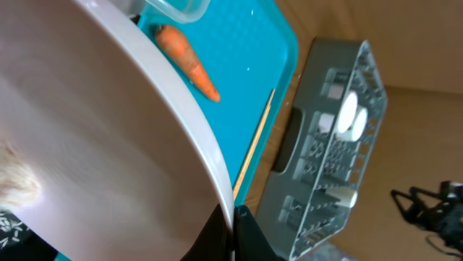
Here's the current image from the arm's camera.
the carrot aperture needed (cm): 2.3
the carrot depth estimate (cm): 24.0
